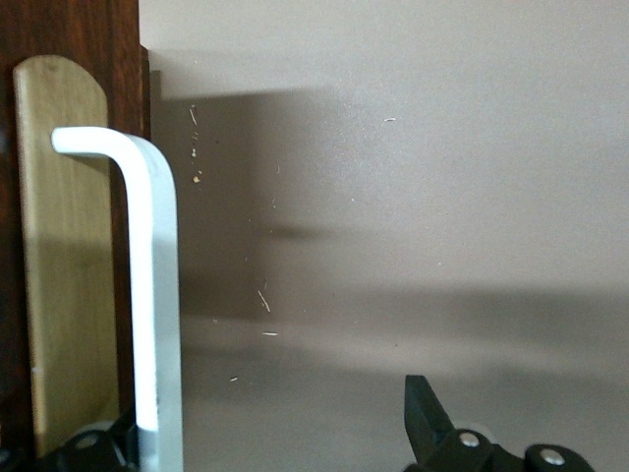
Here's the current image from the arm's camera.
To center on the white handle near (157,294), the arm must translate left.
